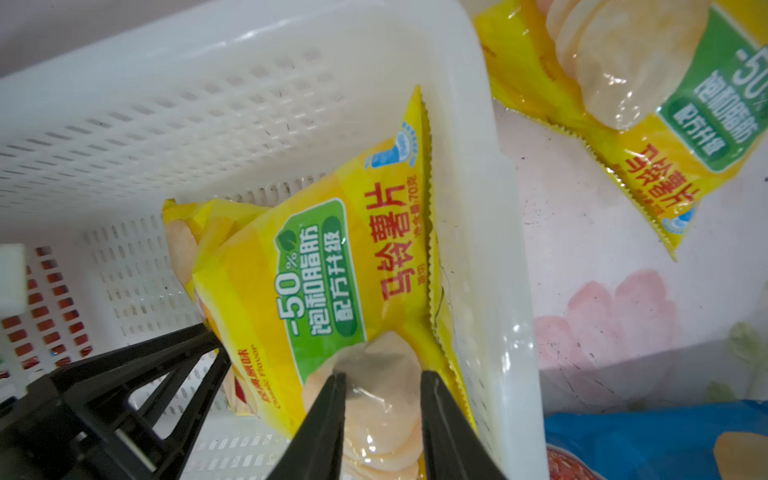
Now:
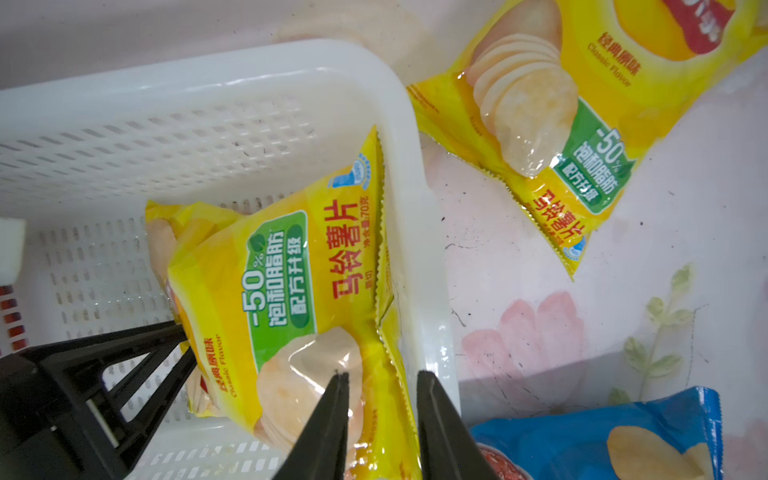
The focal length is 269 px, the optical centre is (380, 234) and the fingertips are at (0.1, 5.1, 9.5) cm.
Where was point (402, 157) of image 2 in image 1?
[464, 116]
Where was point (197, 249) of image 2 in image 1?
[220, 251]
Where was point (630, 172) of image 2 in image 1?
out of view
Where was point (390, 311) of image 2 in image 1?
[443, 307]
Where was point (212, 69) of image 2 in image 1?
[217, 22]
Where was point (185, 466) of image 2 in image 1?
[240, 453]
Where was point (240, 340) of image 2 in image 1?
[279, 350]
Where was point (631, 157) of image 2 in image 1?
out of view
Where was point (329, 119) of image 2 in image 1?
[363, 79]
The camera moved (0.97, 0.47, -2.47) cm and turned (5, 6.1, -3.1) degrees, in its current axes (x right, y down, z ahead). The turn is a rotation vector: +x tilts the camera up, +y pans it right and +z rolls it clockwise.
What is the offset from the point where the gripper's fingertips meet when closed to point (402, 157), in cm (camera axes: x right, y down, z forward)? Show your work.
Same point in image 1: (464, 116)
Lens distortion: small
Without the rotation = (464, 116) rotated by (-5, -6.1, 3.1) degrees = (437, 149)
Disparity in x = 437 - 402 = 35 px
Pixels from centre = 437 - 380 = 57 px
Depth = (focal length * move right - pixels from centre * move ahead) / disparity = (269 * 0.97 - 57 * (-2.47)) / 35 = (260.93 - (-140.79)) / 35 = 401.72 / 35 = 11.5 cm
Right of the camera ~ 1.0 cm
Down from the camera ~ -3.1 cm
From the fingertips = (right, down, depth) - fingertips = (1.0, -3.1, 11.5) - (0.1, 5.1, 9.5) = (0.9, -8.2, 2.0) cm
If I closed now, would that point be between the fingertips? no
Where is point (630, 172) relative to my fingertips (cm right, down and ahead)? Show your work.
Same point in image 1: out of view, so can't triangulate
Depth by eye ~ 16.3 cm
Right of the camera ~ 15.2 cm
Down from the camera ~ -3.5 cm
From the fingertips = (right, down, depth) - fingertips = (15.2, -3.5, 16.3) - (0.1, 5.1, 9.5) = (15.1, -8.6, 6.8) cm
If I closed now, would that point be between the fingertips? no
